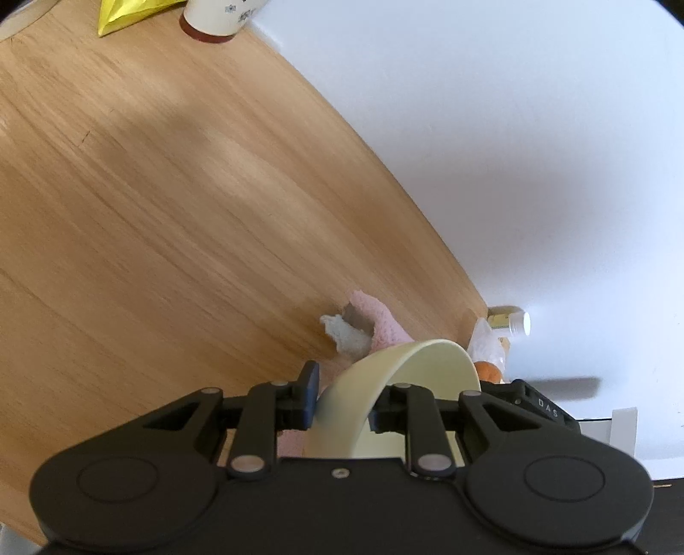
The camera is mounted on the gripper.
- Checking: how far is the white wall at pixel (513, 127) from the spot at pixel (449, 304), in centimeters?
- Roughly 32.5 cm in a straight line.
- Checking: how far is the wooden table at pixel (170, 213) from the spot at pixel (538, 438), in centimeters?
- Roughly 28.5 cm in a straight line.
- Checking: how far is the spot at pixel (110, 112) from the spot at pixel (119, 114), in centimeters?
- Roughly 1.0 cm in a straight line.
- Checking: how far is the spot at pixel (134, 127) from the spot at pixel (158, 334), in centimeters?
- Roughly 18.9 cm in a straight line.
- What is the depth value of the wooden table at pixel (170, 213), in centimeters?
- Close to 24.0 cm.
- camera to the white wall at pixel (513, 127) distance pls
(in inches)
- Looks like 12.0 in.
